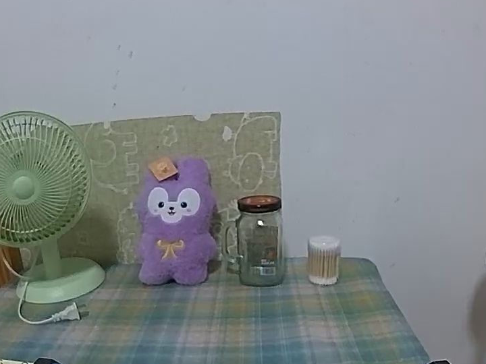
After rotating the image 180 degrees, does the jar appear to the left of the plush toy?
yes
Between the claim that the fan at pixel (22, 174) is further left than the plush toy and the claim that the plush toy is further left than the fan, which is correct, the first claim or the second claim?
the first claim
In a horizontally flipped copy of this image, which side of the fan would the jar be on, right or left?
left
